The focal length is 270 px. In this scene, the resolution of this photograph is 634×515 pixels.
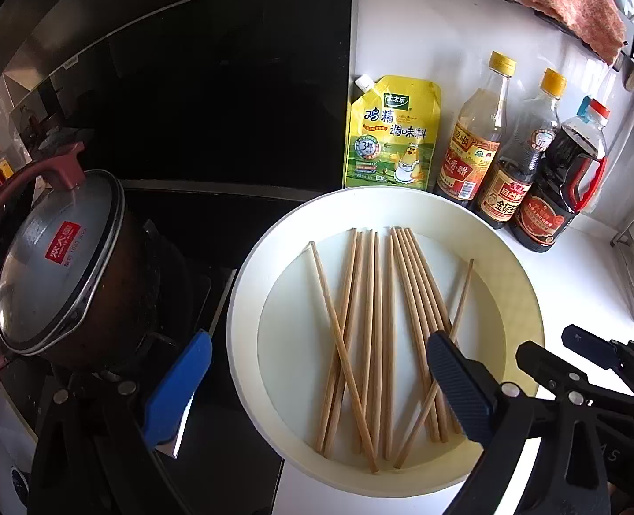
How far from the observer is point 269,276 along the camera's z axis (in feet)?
0.869

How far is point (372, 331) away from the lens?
0.246 meters

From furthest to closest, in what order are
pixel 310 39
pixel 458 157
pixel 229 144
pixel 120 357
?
pixel 229 144 > pixel 458 157 > pixel 310 39 > pixel 120 357

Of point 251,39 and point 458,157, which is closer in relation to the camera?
point 251,39

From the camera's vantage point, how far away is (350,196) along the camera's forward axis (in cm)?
27.9

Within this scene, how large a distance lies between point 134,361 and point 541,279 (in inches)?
20.56

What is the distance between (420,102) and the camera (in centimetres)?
30.1

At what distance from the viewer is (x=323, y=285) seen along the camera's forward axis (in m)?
0.273

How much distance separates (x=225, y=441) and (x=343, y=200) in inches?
10.80

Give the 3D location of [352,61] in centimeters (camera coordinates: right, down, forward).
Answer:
(3.8, -21.5, 23.8)

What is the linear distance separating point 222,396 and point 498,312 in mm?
310

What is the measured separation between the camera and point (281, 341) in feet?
0.795

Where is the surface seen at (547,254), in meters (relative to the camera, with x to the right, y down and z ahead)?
(0.385, -0.004, 0.328)

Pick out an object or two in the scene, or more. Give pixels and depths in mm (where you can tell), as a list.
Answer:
- lidded dark pot [64,264]
- reddish cloth [558,0]
- shallow white round dish [249,295]: 231 mm

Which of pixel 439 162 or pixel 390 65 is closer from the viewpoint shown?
pixel 390 65

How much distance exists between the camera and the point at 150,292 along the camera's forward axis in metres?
0.216

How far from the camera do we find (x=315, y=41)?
0.204m

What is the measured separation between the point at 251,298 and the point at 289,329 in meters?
0.047
